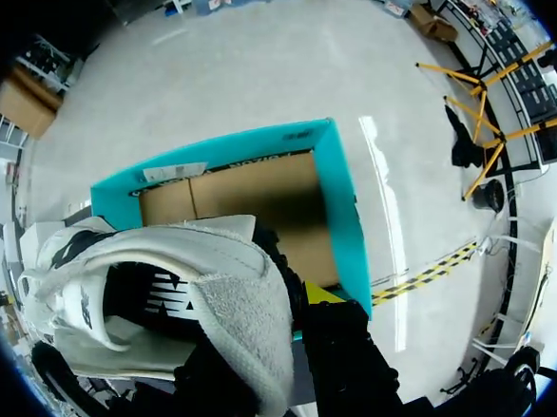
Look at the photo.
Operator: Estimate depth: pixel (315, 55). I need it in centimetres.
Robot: 116.8cm
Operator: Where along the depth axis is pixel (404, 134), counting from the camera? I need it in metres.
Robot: 1.158m
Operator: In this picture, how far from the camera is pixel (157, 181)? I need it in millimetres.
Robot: 330mm
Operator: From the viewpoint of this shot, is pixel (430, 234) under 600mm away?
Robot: no
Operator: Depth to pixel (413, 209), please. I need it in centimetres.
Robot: 114.9cm
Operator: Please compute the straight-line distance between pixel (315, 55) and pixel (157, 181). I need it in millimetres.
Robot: 1463mm
